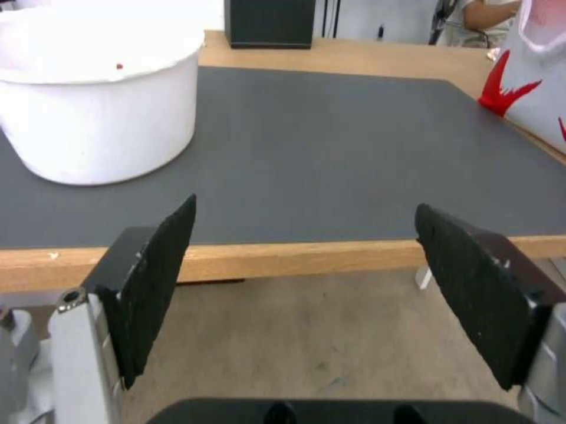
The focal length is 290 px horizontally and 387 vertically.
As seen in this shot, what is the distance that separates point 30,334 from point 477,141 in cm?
52.1

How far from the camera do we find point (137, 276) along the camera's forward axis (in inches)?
3.38

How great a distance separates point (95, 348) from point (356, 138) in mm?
387

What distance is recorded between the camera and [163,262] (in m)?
0.101

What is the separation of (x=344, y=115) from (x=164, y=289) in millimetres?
401

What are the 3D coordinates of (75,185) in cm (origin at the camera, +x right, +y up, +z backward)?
(-20.9, 2.2, -28.8)

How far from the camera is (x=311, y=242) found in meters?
0.268

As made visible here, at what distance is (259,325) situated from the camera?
43.46 inches

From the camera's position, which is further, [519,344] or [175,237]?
[175,237]

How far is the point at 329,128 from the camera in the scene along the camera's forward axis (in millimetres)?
421

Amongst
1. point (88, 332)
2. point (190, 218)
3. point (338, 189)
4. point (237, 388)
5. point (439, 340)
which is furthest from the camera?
point (439, 340)

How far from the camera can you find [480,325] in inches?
3.46

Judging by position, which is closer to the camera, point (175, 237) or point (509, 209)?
point (175, 237)

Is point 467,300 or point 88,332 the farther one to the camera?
point 467,300

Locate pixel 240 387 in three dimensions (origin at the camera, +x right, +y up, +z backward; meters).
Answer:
(-0.140, -0.429, -0.946)

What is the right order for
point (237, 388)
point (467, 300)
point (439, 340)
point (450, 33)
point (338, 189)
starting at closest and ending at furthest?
point (467, 300) → point (338, 189) → point (237, 388) → point (439, 340) → point (450, 33)

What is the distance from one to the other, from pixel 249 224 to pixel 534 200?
1.121 ft

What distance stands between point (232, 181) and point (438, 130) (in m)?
0.334

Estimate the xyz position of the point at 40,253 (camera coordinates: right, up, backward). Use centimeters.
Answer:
(-20.0, -2.4, -23.5)

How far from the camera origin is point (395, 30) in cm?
338.1

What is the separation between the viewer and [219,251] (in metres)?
0.253

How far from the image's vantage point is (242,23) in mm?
640

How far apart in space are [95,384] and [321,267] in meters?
0.229
